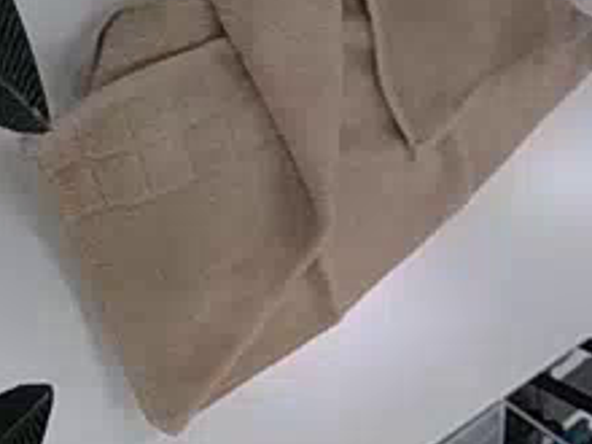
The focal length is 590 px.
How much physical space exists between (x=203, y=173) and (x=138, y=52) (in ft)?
0.281

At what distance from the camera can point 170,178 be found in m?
0.369

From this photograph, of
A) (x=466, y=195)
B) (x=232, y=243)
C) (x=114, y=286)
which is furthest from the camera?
(x=466, y=195)

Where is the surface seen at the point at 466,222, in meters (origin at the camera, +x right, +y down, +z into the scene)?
(0.166, 0.001, 0.578)

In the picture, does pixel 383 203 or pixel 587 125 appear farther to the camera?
pixel 587 125

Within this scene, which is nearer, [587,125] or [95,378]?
[95,378]

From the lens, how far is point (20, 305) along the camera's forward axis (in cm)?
33.8

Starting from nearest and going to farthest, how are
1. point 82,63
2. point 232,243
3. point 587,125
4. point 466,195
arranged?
1. point 82,63
2. point 232,243
3. point 466,195
4. point 587,125

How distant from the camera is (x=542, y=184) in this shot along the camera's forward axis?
64.0cm

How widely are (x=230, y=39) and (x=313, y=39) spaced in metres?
0.051

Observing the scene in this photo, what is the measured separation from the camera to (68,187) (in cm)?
32.9

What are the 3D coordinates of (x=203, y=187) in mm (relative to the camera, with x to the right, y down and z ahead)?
(-61, -23, 384)

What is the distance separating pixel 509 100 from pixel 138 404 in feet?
1.376

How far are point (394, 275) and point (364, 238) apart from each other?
0.215ft

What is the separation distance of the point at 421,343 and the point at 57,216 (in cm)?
38.8

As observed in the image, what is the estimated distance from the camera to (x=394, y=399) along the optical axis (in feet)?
1.936

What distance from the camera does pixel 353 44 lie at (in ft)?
1.400

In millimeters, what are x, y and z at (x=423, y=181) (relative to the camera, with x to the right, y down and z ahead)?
(110, -34, 514)

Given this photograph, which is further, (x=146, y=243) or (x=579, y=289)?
(x=579, y=289)

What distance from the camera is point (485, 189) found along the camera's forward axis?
582mm

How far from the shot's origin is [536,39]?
1.726ft

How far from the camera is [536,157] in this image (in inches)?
24.34

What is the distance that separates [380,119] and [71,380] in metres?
0.296
